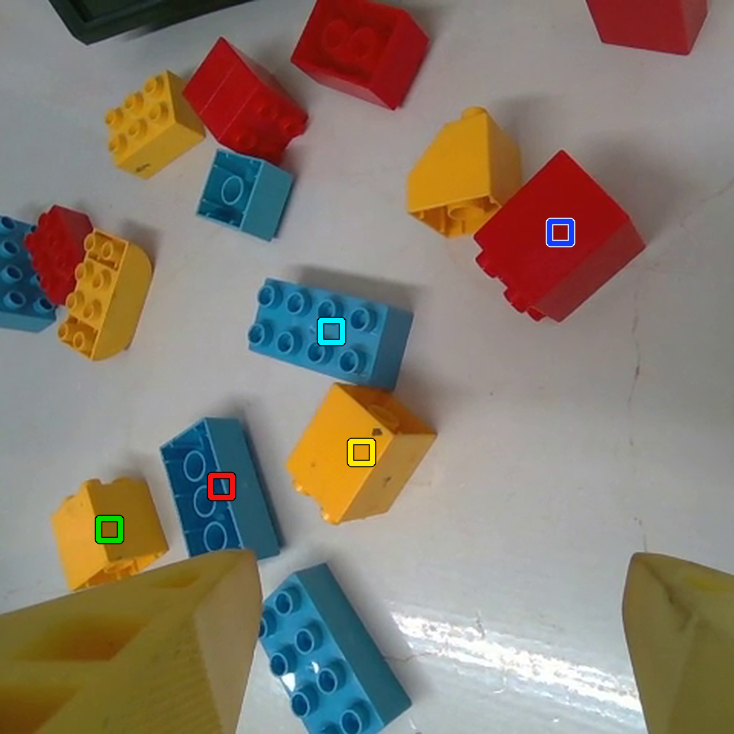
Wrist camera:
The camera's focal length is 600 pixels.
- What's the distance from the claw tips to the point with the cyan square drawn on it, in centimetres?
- Something like 15.2 centimeters.
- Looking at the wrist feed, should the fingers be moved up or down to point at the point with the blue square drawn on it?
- The gripper should go up.
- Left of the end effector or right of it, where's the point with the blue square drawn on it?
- Right, I think.
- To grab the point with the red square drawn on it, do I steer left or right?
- For the point with the red square drawn on it, it's left.
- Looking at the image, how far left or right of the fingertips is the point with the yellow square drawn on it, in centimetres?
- Probably 2.7 centimeters left.
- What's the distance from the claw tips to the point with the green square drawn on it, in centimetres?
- The gap is 23.4 centimeters.
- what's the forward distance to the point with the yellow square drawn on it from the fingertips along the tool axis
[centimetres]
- 10.1 centimeters or so.
